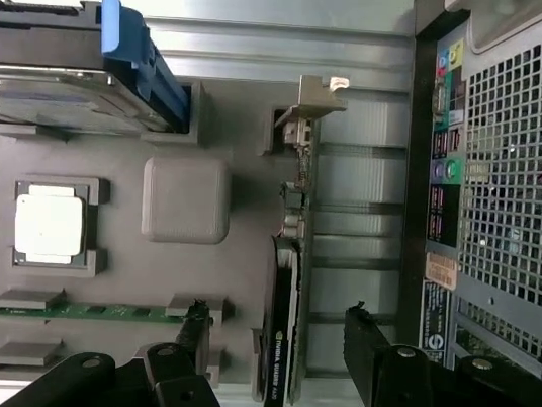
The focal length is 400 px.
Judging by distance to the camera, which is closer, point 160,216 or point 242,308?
point 160,216

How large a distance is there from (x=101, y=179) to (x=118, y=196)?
0.016 metres

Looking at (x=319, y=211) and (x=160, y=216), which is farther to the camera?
(x=319, y=211)

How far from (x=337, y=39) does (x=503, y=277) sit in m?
0.184

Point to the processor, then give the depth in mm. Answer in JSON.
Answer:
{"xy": [51, 223], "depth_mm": 250}

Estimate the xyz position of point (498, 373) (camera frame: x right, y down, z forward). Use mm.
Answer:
(52, 39, 93)

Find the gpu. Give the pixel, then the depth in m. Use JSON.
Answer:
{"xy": [276, 371], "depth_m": 0.205}

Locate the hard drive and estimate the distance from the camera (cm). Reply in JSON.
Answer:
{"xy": [68, 97], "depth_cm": 15.1}

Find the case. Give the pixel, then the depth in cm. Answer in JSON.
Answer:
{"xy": [524, 149], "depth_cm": 18.2}

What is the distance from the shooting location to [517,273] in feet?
0.592

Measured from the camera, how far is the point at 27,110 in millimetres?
184

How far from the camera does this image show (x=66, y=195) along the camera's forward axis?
252 millimetres

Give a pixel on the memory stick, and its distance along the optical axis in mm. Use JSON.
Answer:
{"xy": [89, 311], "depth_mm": 253}

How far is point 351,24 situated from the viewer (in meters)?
0.276

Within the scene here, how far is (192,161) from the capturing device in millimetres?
132

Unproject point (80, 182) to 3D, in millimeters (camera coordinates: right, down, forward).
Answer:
(-124, -14, 255)

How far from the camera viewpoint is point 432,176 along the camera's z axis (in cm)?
26.3

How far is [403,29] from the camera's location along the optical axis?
0.277 m

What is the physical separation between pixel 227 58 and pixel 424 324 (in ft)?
0.743

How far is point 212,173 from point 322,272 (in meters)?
0.173

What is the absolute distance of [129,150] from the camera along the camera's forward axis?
10.45 inches
